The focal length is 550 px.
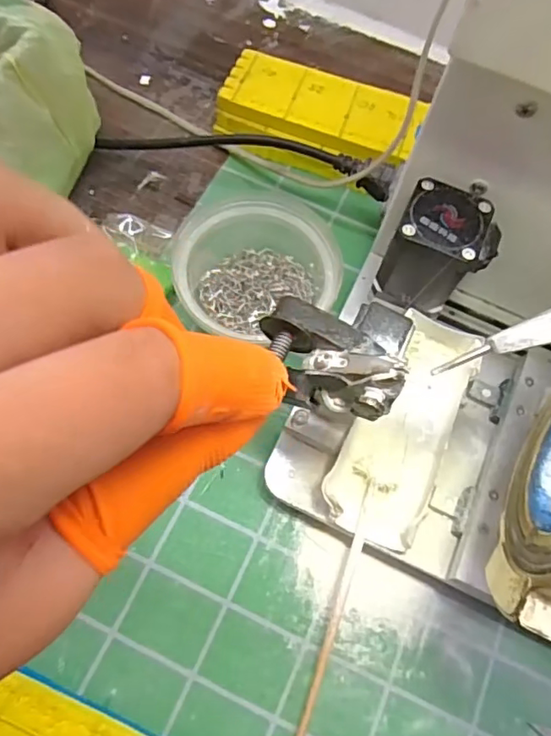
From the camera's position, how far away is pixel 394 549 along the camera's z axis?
11.67 inches

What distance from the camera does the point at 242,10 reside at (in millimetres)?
482

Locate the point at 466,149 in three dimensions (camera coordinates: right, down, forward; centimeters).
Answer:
(9.7, -11.0, 28.0)

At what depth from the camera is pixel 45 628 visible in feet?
0.370

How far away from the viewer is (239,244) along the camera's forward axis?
1.230 ft

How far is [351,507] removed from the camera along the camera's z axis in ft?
0.994

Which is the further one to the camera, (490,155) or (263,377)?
(490,155)

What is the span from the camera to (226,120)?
0.406 m

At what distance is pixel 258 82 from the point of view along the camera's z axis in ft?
1.306

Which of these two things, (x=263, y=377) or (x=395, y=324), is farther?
(x=395, y=324)

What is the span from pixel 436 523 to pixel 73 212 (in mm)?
259

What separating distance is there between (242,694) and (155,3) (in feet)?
1.726

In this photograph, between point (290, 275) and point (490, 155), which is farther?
point (290, 275)

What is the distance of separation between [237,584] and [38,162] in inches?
10.74

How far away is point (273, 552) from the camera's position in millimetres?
315

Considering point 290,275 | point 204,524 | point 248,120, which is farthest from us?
point 248,120

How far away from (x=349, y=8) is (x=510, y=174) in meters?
0.310

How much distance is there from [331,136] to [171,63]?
163mm

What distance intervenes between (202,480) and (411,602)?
0.452 feet

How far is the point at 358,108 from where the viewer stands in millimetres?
399

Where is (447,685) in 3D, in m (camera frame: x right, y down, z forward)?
(0.092, 0.170, 0.297)

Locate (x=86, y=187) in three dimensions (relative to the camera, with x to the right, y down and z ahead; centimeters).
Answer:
(-13.6, -13.0, 39.8)

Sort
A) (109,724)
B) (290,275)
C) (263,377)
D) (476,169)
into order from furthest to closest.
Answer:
(290,275) → (476,169) → (109,724) → (263,377)
